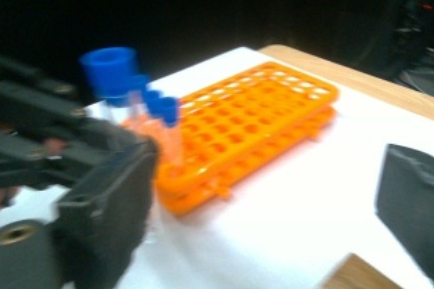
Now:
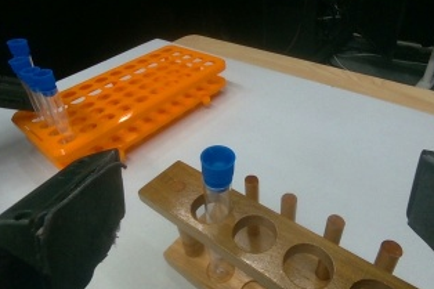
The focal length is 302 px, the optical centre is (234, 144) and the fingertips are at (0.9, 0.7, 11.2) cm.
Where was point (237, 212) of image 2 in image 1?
out of view
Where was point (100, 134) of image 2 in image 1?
[209, 168]
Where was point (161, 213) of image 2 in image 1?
out of view
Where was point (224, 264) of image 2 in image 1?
out of view
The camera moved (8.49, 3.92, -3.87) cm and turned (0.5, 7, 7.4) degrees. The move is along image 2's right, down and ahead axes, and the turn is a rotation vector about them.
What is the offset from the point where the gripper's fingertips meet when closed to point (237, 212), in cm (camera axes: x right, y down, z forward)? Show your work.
Same point in image 1: out of view, so can't triangulate
Depth by eye: about 16.3 cm
Right of the camera = (x - centre x) * depth / focal length = (237 - 234) * 16.3 / 302 = 0.2 cm
Down from the camera = (y - centre y) * depth / focal length = (212 - 144) * 16.3 / 302 = 3.7 cm
From the fingertips = (right, down, depth) - fingertips = (0.2, 3.7, 16.3) - (0.9, 0.7, 11.2) = (-0.7, 3.0, 5.1) cm
Between the fingers? no
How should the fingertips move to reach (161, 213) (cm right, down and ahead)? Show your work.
Same point in image 1: out of view, so can't triangulate
Depth by eye: about 17.4 cm
Right of the camera = (x - centre x) * depth / focal length = (161 - 234) * 17.4 / 302 = -4.2 cm
Down from the camera = (y - centre y) * depth / focal length = (213 - 144) * 17.4 / 302 = 4.0 cm
From the fingertips = (right, down, depth) - fingertips = (-4.2, 4.0, 17.4) - (0.9, 0.7, 11.2) = (-5.1, 3.3, 6.2) cm
Between the fingers? no
